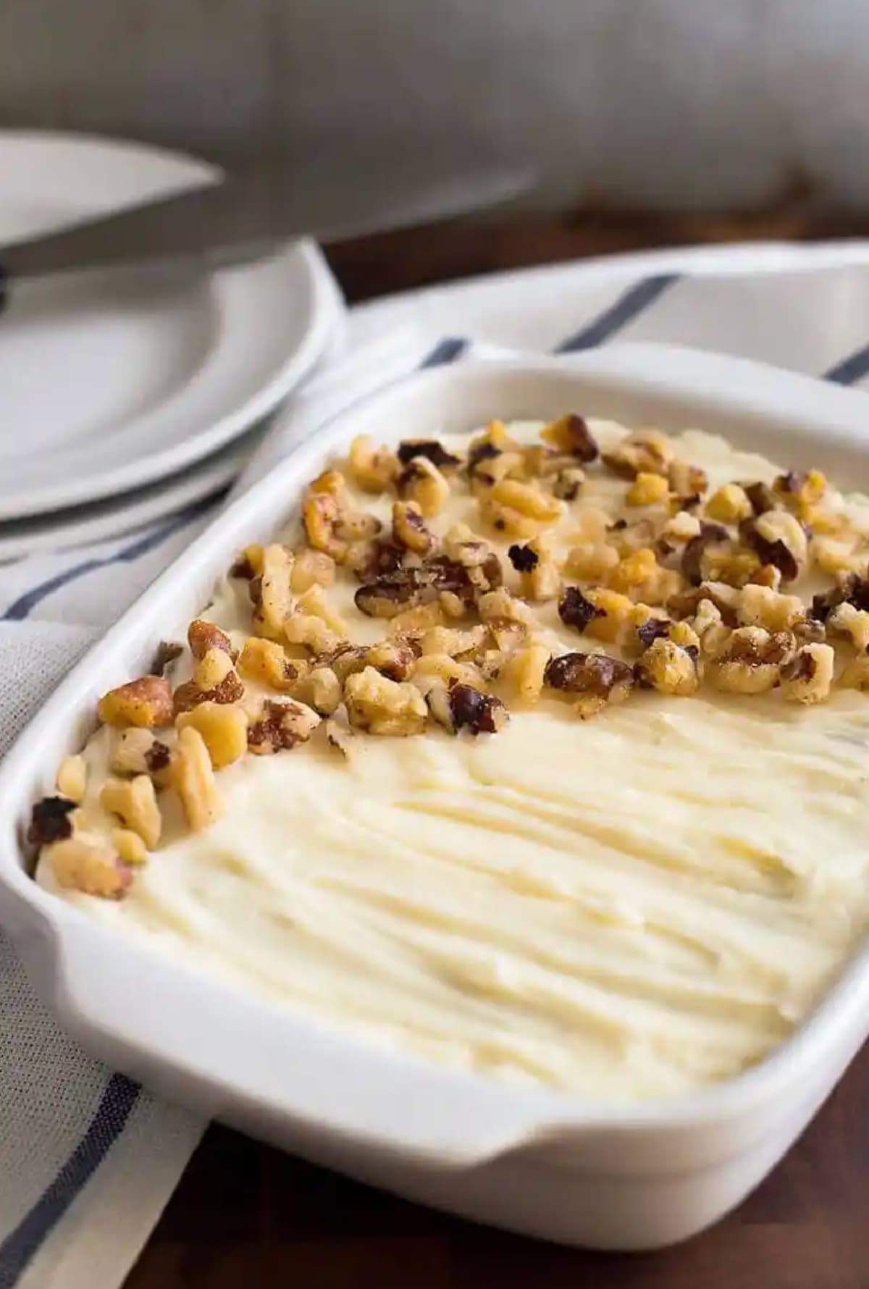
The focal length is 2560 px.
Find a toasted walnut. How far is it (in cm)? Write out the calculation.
Position in the image: (195, 780)
Opposite edges: (187, 726), (204, 828)
Apparent size = √((204 - 187)² + (828 - 726)²) = 103 px
True size ≈ 1.8 cm
Depth = focal length × true size / apparent size = 2560 × 1.8 / 103 = 44.7 cm
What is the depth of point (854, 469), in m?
0.538
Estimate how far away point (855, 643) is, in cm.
48.1
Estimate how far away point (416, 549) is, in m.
0.511
